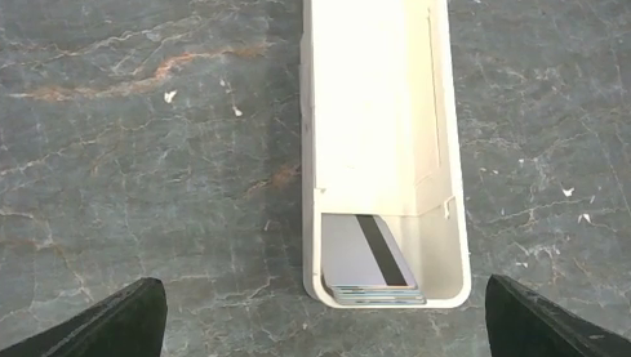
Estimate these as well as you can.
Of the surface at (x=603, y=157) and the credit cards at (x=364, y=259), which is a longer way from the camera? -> surface at (x=603, y=157)
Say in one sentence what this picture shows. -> A long off-white plastic container with a stack of cards at one end sits on a dark grey, marble-patterned surface between two dark gripper fingers.
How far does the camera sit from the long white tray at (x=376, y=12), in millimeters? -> 451
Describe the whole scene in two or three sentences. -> The view looks down at a dark grey surface with pale and rusty-brown veins, like marble. An off-white plastic holder runs from the top edge down the middle, with a stack of cards in its lower end, the top one silvery with a dark stripe. Two dark gripper fingers reach in from the lower left and lower right.
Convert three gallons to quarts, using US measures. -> 12 quarts
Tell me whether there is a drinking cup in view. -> No, there is no drinking cup in view.
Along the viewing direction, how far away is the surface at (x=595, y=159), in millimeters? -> 459
